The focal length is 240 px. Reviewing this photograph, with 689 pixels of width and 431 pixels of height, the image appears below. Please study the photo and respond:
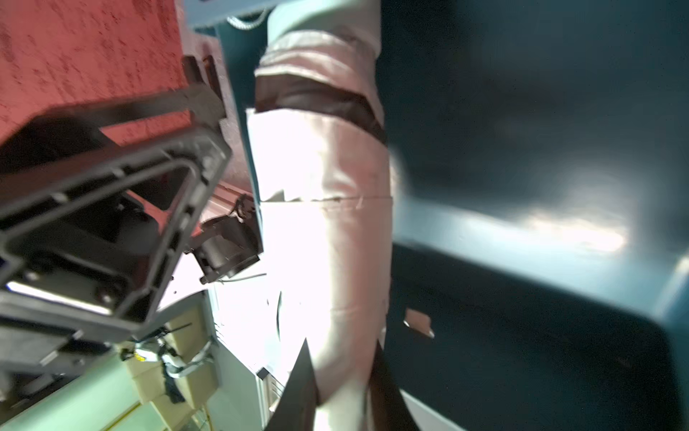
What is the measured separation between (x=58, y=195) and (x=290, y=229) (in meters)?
0.077

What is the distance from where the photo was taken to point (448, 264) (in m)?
0.144

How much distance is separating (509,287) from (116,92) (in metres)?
0.674

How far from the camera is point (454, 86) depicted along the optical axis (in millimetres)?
114

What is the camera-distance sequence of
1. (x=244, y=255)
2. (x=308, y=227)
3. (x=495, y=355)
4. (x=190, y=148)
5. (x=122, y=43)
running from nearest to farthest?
(x=308, y=227) → (x=190, y=148) → (x=495, y=355) → (x=244, y=255) → (x=122, y=43)

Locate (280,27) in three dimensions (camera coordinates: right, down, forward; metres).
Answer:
(-0.018, -0.051, 0.073)

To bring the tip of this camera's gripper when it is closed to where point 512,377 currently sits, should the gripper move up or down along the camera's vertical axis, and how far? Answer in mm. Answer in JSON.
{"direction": "down", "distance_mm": 19}

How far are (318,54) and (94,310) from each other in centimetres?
12.1

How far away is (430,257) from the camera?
15.0cm

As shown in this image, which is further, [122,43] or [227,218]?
[122,43]

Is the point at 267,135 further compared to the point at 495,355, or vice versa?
the point at 495,355

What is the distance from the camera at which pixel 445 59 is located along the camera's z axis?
0.371ft

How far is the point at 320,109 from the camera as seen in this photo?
0.067 m

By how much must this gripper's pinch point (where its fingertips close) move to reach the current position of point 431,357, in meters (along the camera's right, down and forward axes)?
(0.044, 0.016, 0.023)

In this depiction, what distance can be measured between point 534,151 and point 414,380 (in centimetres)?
10.9

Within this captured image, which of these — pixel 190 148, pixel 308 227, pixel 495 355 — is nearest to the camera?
pixel 308 227

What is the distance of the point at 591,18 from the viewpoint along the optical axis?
0.083 m

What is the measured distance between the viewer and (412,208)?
0.147m

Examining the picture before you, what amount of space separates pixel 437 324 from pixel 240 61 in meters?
0.159

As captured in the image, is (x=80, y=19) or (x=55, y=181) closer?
(x=55, y=181)

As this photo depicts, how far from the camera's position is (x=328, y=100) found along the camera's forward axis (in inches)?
2.65

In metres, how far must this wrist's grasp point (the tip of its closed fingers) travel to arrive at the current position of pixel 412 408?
0.044

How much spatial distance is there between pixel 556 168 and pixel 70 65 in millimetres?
669

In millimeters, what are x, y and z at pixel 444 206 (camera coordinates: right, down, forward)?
(58, -2, 134)

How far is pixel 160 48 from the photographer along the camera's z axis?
50.5 cm

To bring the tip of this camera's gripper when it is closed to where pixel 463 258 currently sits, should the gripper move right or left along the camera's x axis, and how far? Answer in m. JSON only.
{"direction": "right", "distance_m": 0.070}

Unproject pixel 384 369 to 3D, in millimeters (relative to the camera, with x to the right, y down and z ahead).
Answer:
(14, 46, 75)
